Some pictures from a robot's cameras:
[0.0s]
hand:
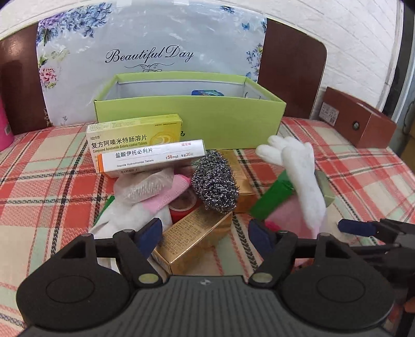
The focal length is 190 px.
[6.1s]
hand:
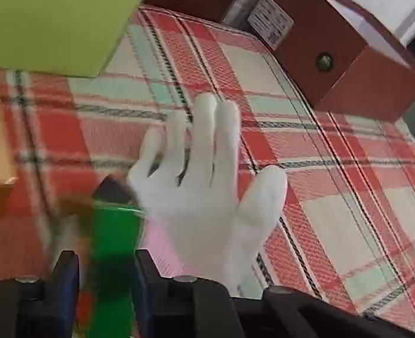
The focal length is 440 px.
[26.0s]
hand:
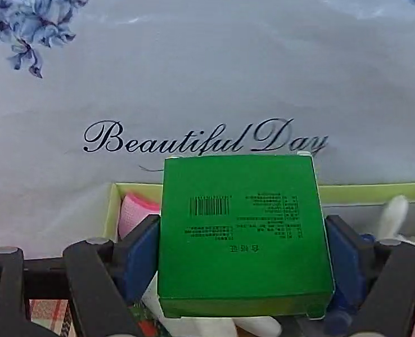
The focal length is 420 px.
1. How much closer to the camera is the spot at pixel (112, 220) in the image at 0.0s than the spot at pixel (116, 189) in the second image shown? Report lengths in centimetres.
9.6 centimetres
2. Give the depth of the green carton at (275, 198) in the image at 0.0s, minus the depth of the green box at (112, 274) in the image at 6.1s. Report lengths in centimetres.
5.2 centimetres
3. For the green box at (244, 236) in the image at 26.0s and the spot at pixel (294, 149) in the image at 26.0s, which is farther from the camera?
the spot at pixel (294, 149) in the image at 26.0s
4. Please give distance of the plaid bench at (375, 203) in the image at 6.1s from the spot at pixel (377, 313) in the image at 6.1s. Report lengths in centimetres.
17.2 centimetres
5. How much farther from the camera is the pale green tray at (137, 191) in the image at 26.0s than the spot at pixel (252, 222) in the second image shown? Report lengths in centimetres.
5.5 centimetres
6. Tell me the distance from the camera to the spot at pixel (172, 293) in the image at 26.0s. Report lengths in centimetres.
12.9 centimetres
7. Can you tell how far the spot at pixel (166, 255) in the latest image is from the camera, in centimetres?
13.7 centimetres
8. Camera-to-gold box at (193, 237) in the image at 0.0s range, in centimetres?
15.1 centimetres
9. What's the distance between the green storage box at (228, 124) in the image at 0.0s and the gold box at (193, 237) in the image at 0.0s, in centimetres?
18.3 centimetres
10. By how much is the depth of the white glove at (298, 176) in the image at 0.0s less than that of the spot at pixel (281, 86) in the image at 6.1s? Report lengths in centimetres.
37.3 centimetres
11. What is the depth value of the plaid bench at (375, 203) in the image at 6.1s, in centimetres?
51.9 centimetres
